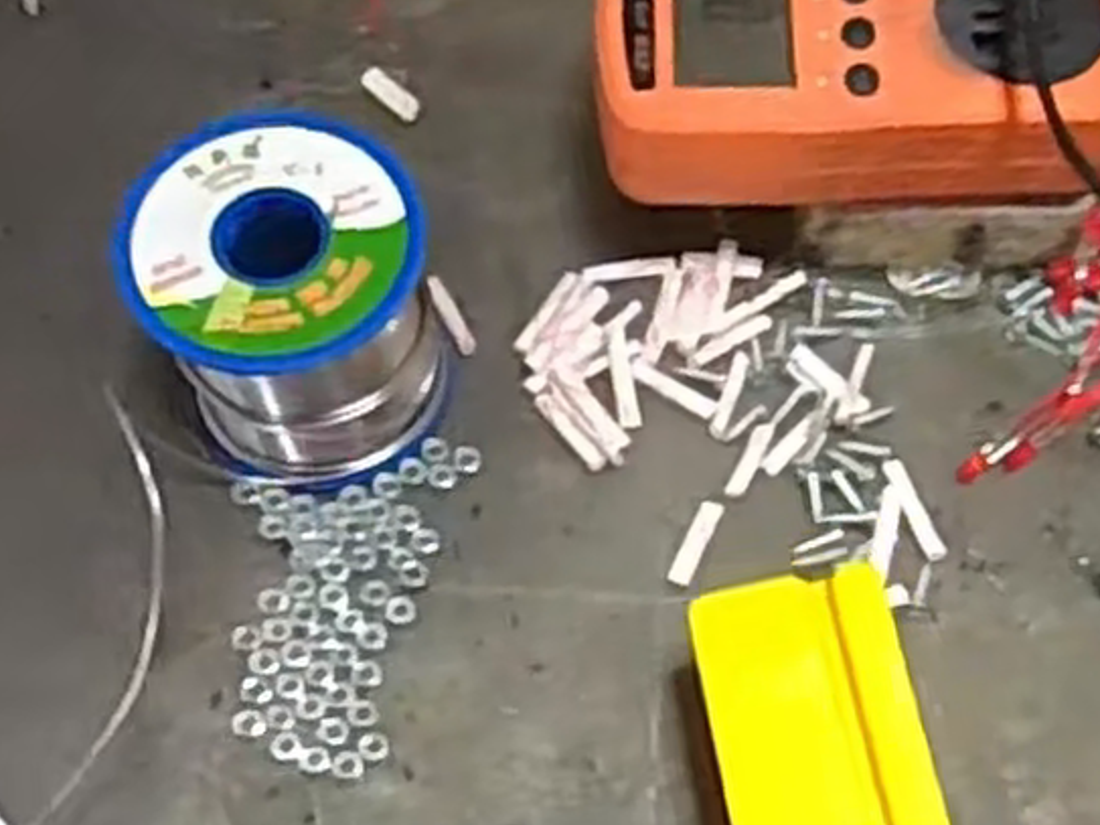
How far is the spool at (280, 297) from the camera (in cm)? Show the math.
Edge pixels: (285, 110), (285, 485)
Physical span ~ 8.9 cm
Apparent span = 485 - 110 = 375 px
Focal length ~ 1470 px
Distance = focal length * physical span / apparent span = 1470 * 8.9 / 375 = 34.9 cm
